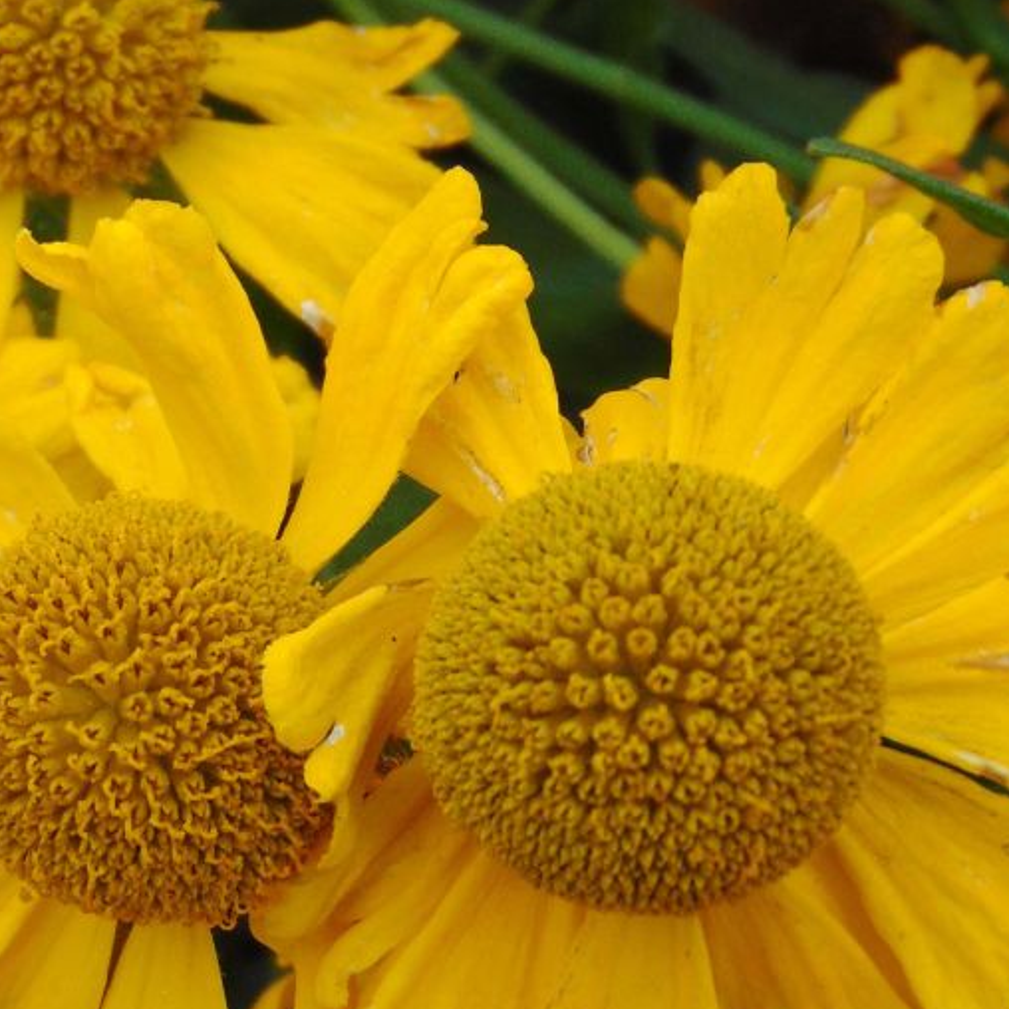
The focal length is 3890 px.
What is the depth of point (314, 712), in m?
0.164
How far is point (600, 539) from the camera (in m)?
0.167
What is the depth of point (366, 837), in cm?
17.3
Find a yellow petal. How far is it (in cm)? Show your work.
Pixel: (398, 354)
Endpoints: (300, 563), (479, 193)
Size in pixels = sqrt((479 - 300)**2 + (563 - 193)**2) = 411 px
Actual size ~ 1.8 cm
Distance = focal length * actual size / size in pixels = 3890 * 1.8 / 411 = 17.0 cm
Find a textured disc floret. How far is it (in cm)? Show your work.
Pixel: (648, 688)
Endpoints: (416, 710), (880, 664)
Size in pixels = sqrt((880 - 416)**2 + (710 - 664)**2) = 466 px
Actual size ~ 2.0 cm
Distance = focal length * actual size / size in pixels = 3890 * 2.0 / 466 = 16.7 cm
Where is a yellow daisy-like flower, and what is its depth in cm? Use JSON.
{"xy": [98, 702], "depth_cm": 17.5}
